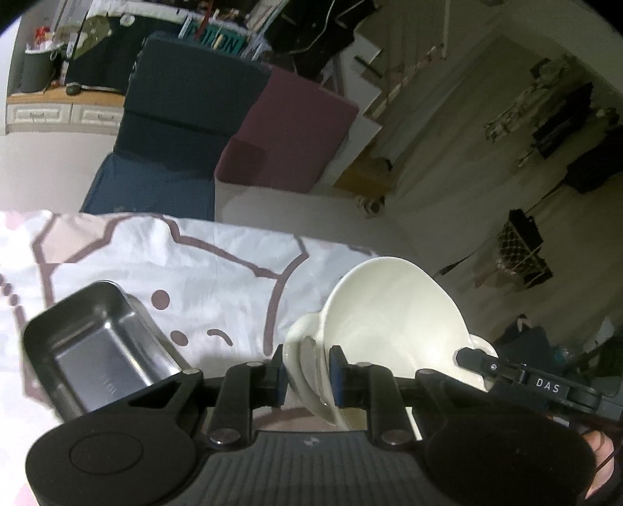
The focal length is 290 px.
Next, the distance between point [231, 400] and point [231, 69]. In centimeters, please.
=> 85.2 cm
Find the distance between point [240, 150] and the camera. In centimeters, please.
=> 152.7 cm
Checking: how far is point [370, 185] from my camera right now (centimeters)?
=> 257.3 cm
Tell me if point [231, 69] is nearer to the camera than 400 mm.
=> No
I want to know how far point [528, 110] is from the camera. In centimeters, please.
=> 120.2 cm
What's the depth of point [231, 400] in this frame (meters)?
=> 0.076 m
